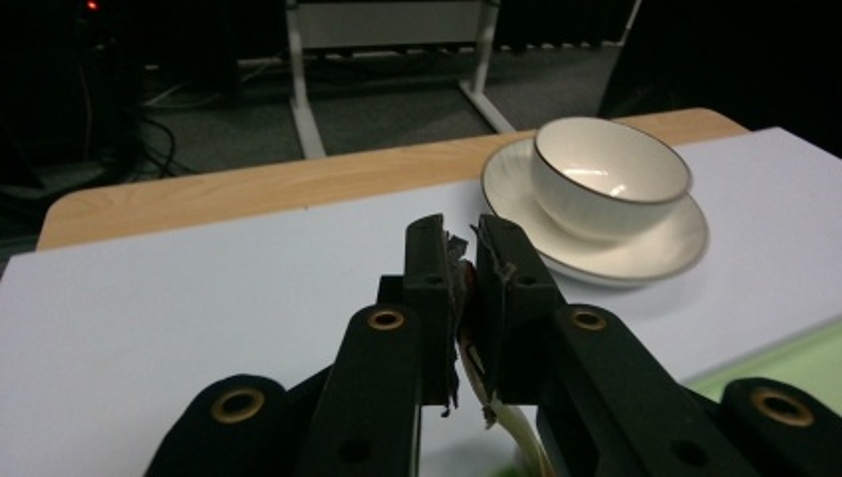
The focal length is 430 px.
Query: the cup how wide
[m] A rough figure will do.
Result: 0.11 m.
